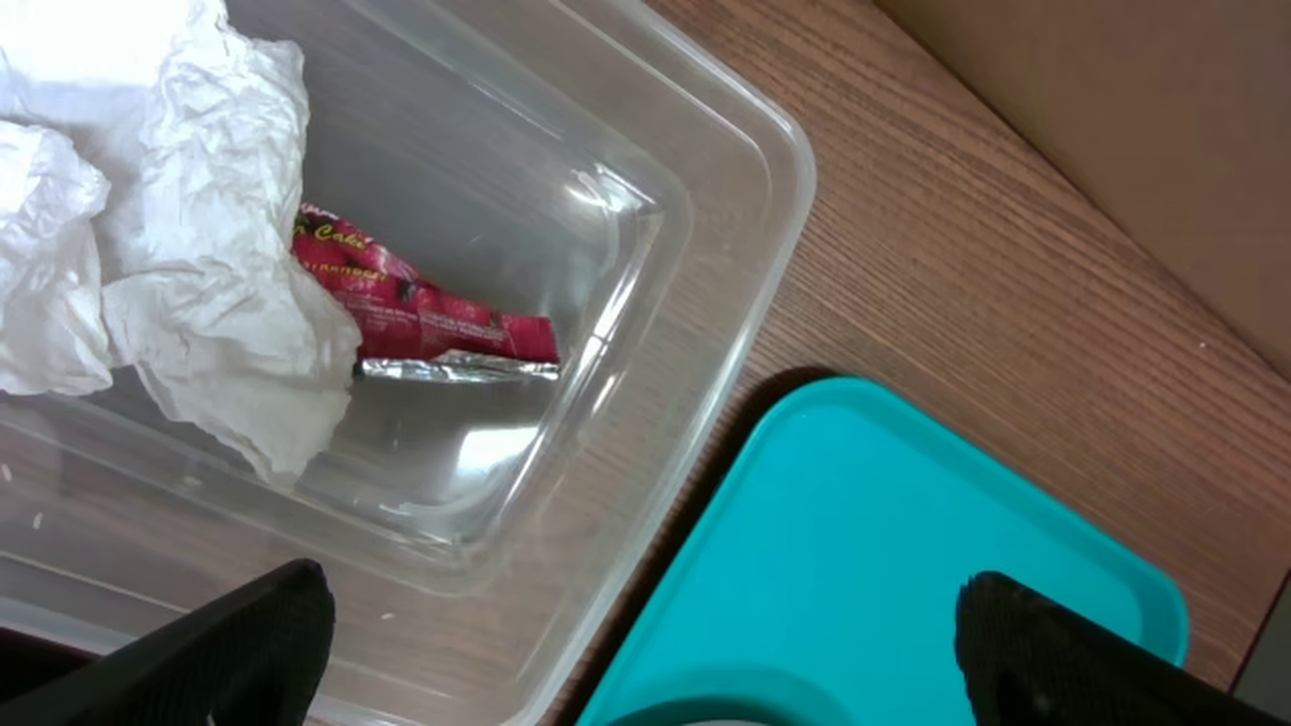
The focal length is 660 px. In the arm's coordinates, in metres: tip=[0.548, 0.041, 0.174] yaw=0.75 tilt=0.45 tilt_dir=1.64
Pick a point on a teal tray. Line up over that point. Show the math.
Teal tray: at (791, 634)
Where the gripper would land: (515, 401)
Gap right in the image ≈ 0.128 m
Gap up in the image ≈ -0.118 m
Image right, in the arm's axes = (cos(yaw), sin(yaw)) = (cos(0.75), sin(0.75)) = (0.732, 0.682)
Image up, in the arm's axes = (-sin(yaw), cos(yaw)) = (-0.682, 0.732)
Move = gap right × image right + gap up × image up = 0.128 × (0.732, 0.682) + (-0.118) × (-0.682, 0.732) = (0.174, 0.001) m
Goal = tip + move = (0.548, 0.041) + (0.174, 0.001) = (0.722, 0.042) m
Distance to move = √(0.174² + 0.001²) = 0.174 m
Lined up before moving (within 0.02 m)? 0.174 ≥ 0.02, so no
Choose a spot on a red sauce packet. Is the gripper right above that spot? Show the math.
Red sauce packet: at (436, 339)
Where the gripper would land: (515, 401)
Gap right in the image ≈ -0.030 m
Gap up in the image ≈ 0.028 m
Image right, in the arm's axes = (cos(yaw), sin(yaw)) = (cos(0.75), sin(0.75)) = (0.732, 0.682)
Image up, in the arm's axes = (-sin(yaw), cos(yaw)) = (-0.682, 0.732)
Move = gap right × image right + gap up × image up = -0.030 × (0.732, 0.682) + 0.028 × (-0.682, 0.732) = (-0.041, 0.000) m
Goal = tip + move = (0.548, 0.041) + (-0.041, 0.000) = (0.507, 0.041) m
Distance to move = √((-0.041)² + 0.000²) = 0.041 m
Lined up (within 0.02 m)? 0.041 ≥ 0.02, so no
